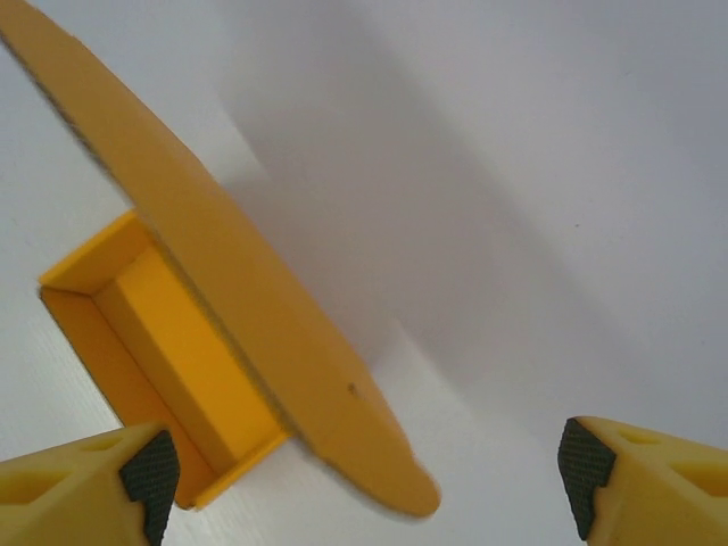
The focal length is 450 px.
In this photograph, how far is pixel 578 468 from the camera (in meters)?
0.09

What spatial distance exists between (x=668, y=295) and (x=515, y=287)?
0.09 metres

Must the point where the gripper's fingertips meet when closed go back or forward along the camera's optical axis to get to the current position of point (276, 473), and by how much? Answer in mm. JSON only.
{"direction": "forward", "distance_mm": 158}

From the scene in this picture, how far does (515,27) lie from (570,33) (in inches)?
1.46

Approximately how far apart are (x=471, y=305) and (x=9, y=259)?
29.1 centimetres

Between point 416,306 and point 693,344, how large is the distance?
0.17m

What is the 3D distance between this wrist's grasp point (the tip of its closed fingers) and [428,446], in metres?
0.17

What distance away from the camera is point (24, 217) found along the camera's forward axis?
0.28 m

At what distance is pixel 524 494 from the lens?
24.8 cm

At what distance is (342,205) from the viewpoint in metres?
0.28

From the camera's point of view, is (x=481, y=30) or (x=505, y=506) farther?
(x=481, y=30)

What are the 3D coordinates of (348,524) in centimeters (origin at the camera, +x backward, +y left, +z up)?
(-24.7, 1.0, -14.1)

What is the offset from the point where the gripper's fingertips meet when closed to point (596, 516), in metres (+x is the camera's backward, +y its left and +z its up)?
(0.012, -0.042, -0.010)

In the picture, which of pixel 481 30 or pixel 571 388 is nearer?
pixel 571 388

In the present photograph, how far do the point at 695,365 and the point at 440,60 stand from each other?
0.25m

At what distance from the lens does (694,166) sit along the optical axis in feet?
0.92

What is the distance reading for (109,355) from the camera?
25.0 centimetres

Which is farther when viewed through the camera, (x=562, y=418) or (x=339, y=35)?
(x=339, y=35)

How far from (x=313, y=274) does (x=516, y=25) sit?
220 millimetres

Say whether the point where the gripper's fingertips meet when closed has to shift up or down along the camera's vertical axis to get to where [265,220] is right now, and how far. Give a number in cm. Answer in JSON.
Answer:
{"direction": "up", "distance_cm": 6.8}

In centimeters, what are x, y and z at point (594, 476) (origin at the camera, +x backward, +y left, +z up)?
(-8.2, -4.2, -3.8)

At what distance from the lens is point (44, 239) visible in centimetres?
28.1

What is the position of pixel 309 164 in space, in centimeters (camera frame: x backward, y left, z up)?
(-28.6, 3.6, 6.9)

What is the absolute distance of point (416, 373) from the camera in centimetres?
26.1

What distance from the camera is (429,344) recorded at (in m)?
0.26
